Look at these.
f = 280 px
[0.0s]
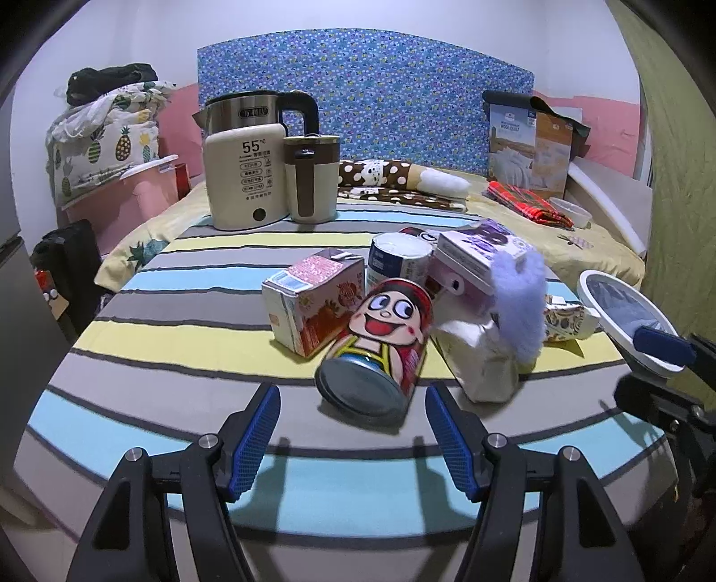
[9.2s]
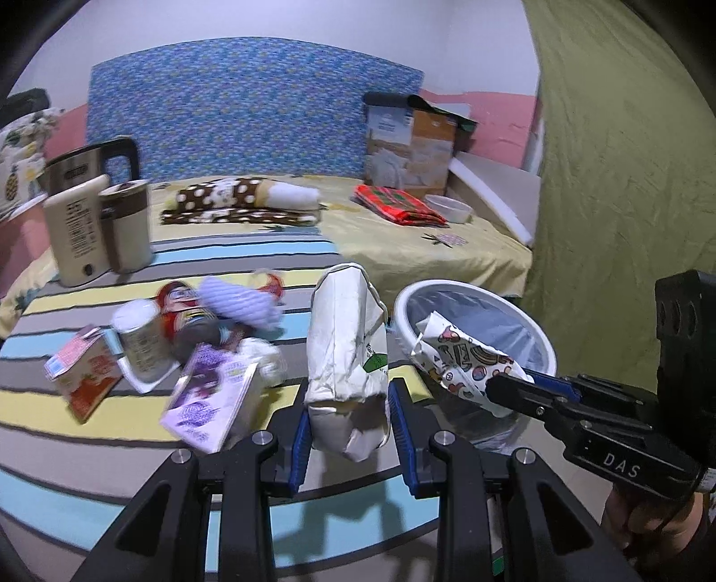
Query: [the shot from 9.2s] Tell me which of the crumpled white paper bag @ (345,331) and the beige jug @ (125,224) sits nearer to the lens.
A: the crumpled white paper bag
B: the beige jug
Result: A
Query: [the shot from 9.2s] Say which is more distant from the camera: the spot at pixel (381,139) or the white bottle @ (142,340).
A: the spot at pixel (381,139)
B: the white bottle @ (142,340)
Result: A
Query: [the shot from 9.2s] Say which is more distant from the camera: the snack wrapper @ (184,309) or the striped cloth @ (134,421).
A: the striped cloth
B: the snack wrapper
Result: B
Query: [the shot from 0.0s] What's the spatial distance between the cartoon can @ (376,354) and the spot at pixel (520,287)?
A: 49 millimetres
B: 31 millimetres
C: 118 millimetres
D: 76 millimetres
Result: D
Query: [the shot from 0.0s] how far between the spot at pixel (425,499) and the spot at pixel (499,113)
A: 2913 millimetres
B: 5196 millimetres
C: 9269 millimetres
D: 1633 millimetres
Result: D
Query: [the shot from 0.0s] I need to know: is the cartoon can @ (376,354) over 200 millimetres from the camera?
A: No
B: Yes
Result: A
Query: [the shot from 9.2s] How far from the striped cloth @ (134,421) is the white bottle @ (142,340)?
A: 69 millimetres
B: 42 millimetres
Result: A
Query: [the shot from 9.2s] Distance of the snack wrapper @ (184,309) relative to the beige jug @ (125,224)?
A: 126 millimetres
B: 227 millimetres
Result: B
